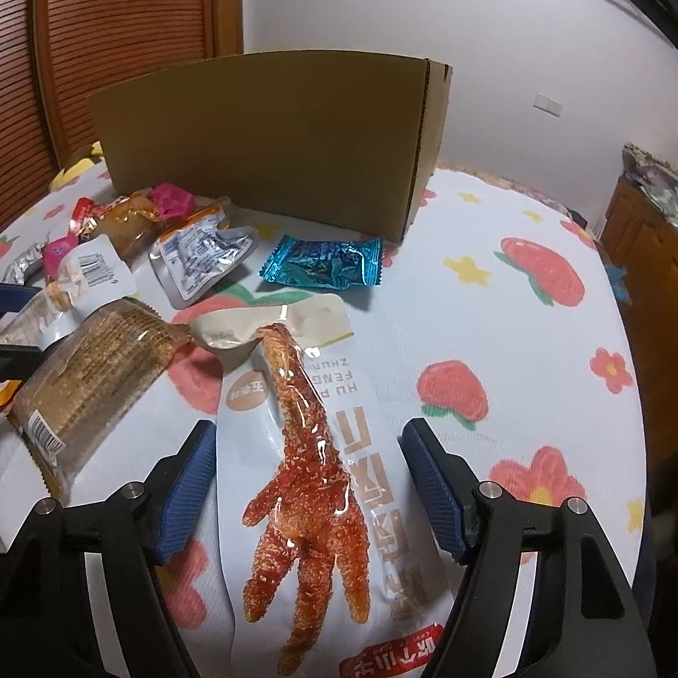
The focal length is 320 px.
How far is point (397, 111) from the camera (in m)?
0.134
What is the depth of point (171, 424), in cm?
12.5
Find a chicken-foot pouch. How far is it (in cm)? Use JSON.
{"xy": [319, 468], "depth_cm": 9.8}
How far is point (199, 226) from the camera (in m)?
0.190
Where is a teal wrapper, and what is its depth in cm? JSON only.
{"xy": [322, 263], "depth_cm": 16.7}
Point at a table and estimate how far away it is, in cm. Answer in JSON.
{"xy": [529, 363], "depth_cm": 14.1}
